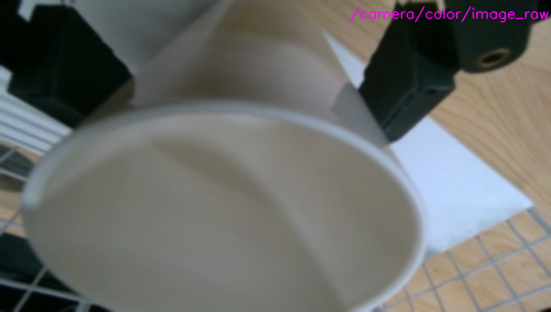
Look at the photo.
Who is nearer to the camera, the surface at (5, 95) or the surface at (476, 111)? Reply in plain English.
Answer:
The closer one is the surface at (5, 95).
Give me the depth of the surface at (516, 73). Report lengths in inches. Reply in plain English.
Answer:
About 6.1 inches.
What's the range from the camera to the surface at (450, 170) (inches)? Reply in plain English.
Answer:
Approximately 7.1 inches.
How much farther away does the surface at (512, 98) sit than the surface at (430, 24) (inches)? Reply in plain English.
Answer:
The surface at (512, 98) is farther by 3.9 inches.
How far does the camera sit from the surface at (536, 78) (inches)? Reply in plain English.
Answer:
It's about 6.2 inches away.
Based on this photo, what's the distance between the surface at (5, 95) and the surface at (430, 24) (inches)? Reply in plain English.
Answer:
It comes to 7.7 inches.
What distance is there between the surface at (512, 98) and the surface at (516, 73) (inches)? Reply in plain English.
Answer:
That's roughly 0.6 inches.
